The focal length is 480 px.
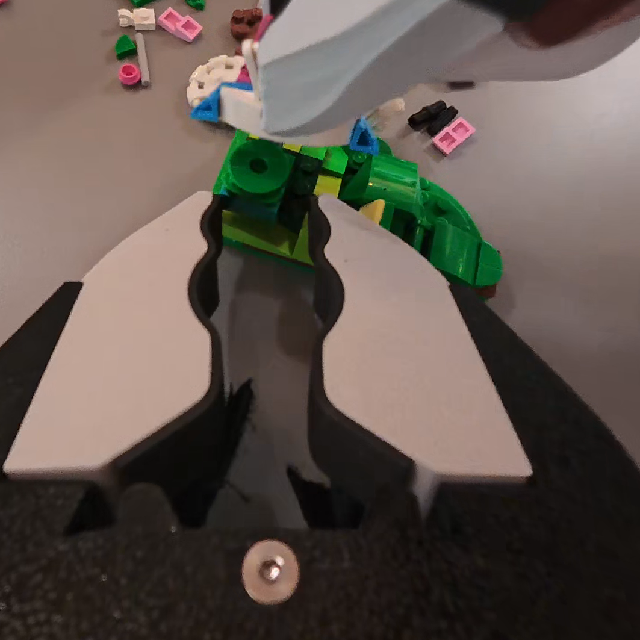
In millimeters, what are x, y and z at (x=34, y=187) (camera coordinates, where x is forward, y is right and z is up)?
(147, -96, 45)

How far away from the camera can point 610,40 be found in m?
0.073

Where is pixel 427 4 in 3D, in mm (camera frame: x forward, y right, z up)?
(53, 13, 37)

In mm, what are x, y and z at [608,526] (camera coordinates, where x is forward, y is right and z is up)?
(67, 33, -23)

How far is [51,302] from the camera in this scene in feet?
0.278

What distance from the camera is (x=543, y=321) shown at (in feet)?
0.572

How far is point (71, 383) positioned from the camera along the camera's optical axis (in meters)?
0.073

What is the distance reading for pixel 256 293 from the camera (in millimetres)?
156

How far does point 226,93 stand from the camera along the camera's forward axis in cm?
10.1

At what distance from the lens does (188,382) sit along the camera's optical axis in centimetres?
7.5

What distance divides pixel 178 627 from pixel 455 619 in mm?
26

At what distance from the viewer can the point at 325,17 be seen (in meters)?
0.065

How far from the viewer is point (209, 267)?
98mm
